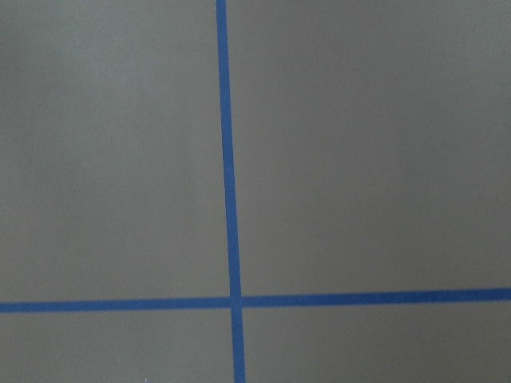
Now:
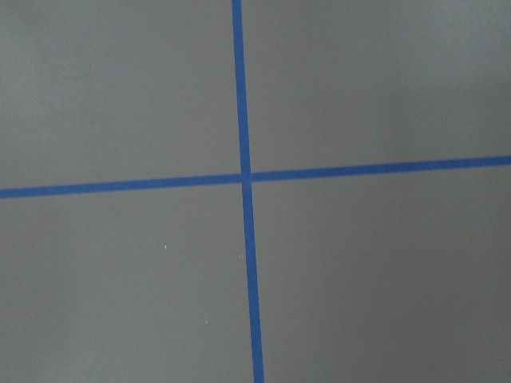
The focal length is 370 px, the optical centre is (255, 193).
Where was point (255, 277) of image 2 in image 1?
out of view
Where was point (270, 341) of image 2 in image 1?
out of view
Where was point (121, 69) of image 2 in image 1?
[108, 201]
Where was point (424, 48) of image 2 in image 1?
[452, 183]
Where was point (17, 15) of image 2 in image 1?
[9, 143]
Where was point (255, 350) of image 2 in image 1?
out of view
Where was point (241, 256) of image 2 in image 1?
out of view
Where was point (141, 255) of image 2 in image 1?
out of view
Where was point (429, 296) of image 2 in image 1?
out of view
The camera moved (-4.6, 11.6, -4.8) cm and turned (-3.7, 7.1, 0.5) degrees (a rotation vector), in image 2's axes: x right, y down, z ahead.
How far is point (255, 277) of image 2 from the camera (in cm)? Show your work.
Match in image 1: out of view, so can't triangulate
Estimated depth ≈ 37.1 cm
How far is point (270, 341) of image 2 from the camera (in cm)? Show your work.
Match in image 1: out of view, so can't triangulate
Estimated depth ≈ 36.8 cm
